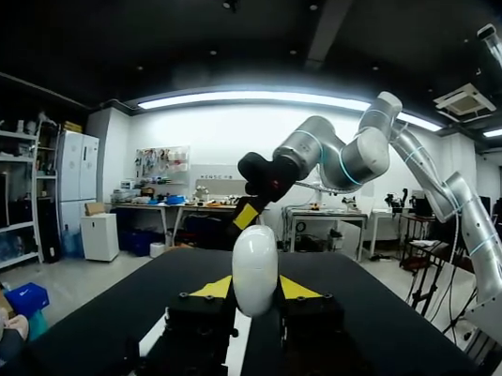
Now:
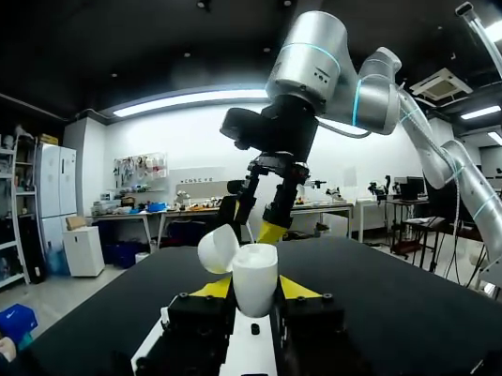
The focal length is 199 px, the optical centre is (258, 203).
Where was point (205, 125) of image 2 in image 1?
[230, 123]
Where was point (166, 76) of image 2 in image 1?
[192, 72]
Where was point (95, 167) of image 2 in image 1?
[117, 156]
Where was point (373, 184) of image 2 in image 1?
[390, 196]
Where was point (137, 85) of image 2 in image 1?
[163, 80]
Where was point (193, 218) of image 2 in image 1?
[210, 214]
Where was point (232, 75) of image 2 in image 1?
[257, 76]
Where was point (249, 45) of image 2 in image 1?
[275, 47]
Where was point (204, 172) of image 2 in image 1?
[224, 170]
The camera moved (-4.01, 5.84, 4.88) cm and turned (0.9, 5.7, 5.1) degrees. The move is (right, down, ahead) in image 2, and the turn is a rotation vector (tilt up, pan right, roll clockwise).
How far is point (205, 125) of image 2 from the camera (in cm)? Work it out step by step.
Match in image 1: (230, 123)
Lens distortion: too large to triangulate
Depth ≈ 306.4 cm
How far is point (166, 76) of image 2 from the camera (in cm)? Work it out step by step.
Match in image 1: (192, 72)
Lens distortion: too large to triangulate
Depth ≈ 247.5 cm
